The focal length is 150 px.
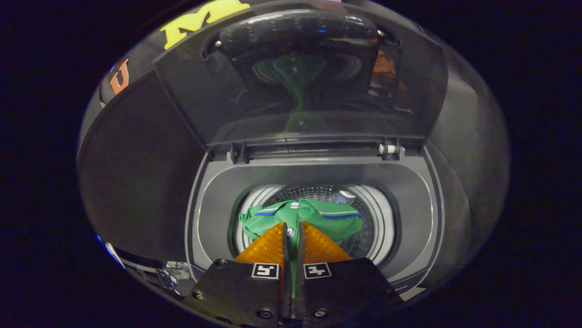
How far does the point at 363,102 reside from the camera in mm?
142

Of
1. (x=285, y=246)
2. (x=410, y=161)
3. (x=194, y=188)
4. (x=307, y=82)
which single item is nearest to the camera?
(x=285, y=246)

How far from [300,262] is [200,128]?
0.240m

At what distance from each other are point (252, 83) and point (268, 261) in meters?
0.190

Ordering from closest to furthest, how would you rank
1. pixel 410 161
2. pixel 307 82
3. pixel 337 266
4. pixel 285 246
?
pixel 337 266 < pixel 285 246 < pixel 307 82 < pixel 410 161

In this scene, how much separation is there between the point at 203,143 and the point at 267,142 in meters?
0.122

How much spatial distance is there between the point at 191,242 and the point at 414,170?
0.341 meters

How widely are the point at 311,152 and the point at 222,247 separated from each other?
215mm

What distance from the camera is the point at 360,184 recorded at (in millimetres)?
217

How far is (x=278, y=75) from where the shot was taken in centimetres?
12.5

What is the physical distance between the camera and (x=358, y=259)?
0.214ft

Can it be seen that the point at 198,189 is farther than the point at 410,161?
Yes

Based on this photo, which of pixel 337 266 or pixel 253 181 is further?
pixel 253 181

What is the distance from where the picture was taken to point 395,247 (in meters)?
0.145

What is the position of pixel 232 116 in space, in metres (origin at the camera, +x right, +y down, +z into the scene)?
(-0.085, -0.077, 0.175)

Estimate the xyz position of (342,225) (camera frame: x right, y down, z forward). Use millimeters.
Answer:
(52, 75, 142)

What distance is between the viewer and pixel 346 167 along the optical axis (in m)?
0.176

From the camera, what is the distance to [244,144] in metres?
0.201

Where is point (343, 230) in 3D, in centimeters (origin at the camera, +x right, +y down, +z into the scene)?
(5.2, 8.1, 13.9)

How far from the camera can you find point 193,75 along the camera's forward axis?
0.356 feet

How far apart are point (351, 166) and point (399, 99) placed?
0.119 metres

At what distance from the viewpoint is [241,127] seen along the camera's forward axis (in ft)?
0.620
